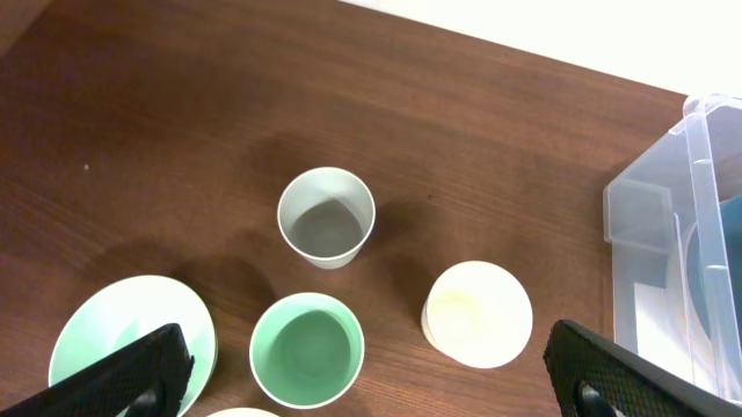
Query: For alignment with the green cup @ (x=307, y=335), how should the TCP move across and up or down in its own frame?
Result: Left by 57 millimeters; down by 176 millimeters.
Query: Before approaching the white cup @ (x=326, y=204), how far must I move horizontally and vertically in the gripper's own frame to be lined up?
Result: Left by 44 millimeters; down by 82 millimeters.
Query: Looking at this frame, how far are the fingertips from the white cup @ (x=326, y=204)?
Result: 272 millimeters.
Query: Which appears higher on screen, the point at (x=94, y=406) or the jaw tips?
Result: The jaw tips.
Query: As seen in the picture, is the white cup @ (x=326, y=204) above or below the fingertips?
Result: Above.
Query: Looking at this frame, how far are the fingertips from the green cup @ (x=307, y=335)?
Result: 259 millimeters.
